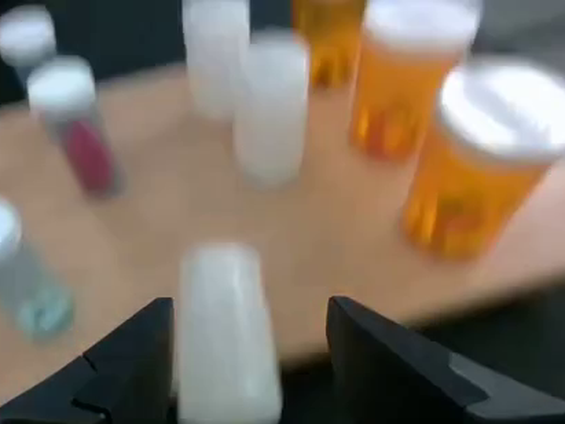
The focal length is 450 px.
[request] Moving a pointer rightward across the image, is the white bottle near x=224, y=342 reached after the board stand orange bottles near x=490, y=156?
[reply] no
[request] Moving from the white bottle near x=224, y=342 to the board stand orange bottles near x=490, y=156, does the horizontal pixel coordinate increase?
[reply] yes
